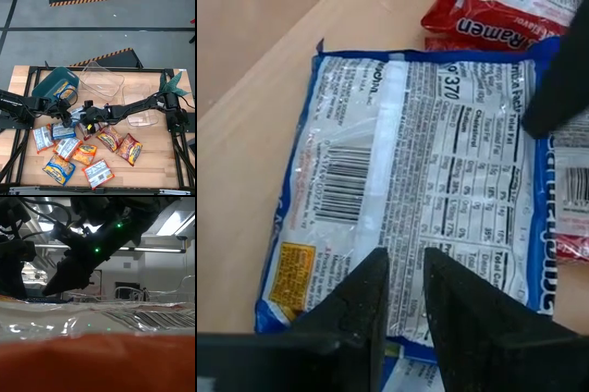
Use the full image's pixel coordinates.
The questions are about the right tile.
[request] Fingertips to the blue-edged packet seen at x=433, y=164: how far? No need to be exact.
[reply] Something like 5 centimetres.
